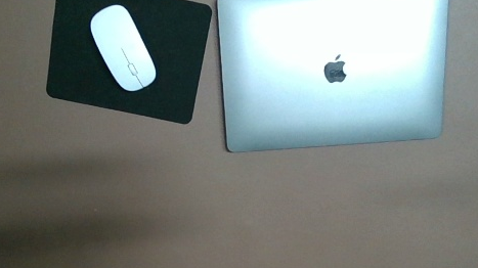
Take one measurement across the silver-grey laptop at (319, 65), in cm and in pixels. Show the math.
True size: about 30.2 cm
Endpoints: (222, 73), (444, 57)
Size in the image = sqrt((444 - 222)^2 + (73 - 57)^2) = 223 px
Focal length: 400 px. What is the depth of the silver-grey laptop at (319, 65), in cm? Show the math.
Distance = focal length * true size / size in the image = 400 * 30.2 / 223 = 54.2 cm
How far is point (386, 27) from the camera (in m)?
0.525
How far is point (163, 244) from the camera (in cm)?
60.2
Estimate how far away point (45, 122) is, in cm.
56.1
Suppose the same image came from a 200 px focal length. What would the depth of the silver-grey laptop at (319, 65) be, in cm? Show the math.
Distance = focal length * true size / size in the image = 200 * 30.2 / 223 = 27.1 cm
